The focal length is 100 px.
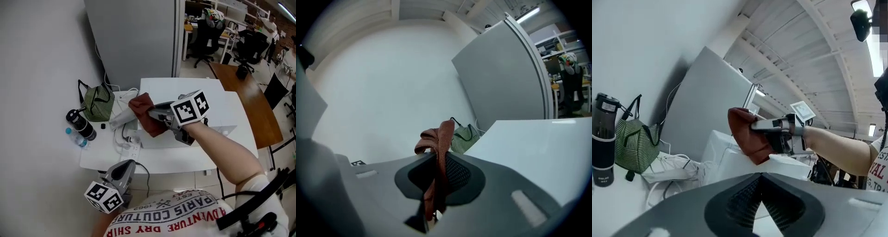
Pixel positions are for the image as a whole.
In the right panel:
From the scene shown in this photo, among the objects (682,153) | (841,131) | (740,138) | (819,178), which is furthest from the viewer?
(841,131)

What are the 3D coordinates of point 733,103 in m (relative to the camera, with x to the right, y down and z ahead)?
(-0.054, -0.124, 0.803)

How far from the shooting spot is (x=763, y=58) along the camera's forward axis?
2.21 meters

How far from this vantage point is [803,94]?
277.2 cm

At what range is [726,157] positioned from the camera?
0.725 ft

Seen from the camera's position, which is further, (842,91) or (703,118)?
(842,91)

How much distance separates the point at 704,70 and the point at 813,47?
6.463 feet

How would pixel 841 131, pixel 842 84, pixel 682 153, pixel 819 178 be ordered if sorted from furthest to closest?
pixel 841 131 > pixel 819 178 > pixel 842 84 > pixel 682 153

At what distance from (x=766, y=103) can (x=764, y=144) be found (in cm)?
438.9

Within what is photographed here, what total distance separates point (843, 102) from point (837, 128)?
1774 millimetres

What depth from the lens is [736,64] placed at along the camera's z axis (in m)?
3.01

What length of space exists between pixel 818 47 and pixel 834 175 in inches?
177.19

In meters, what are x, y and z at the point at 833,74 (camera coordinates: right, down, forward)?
(2.010, -1.057, 1.514)

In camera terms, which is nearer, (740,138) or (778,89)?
(740,138)

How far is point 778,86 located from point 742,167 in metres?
3.42

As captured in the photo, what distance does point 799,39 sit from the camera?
1.33m

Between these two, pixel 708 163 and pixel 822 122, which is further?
pixel 822 122

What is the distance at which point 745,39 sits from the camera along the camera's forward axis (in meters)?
1.96

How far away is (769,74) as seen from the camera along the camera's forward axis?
277.9 centimetres

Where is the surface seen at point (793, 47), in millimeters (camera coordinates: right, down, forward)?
(998, -1455, 1545)

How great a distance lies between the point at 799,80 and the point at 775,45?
124.8 cm

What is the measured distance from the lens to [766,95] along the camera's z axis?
4.14 metres

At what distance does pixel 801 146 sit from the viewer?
0.22m
